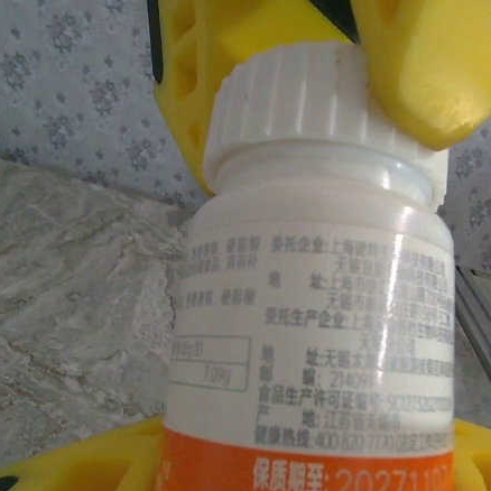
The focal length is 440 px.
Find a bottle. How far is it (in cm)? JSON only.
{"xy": [311, 395], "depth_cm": 5.1}
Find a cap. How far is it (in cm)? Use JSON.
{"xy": [303, 90], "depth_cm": 5.9}
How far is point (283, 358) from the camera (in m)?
0.051
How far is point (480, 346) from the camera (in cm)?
54.1
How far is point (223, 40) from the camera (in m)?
0.084
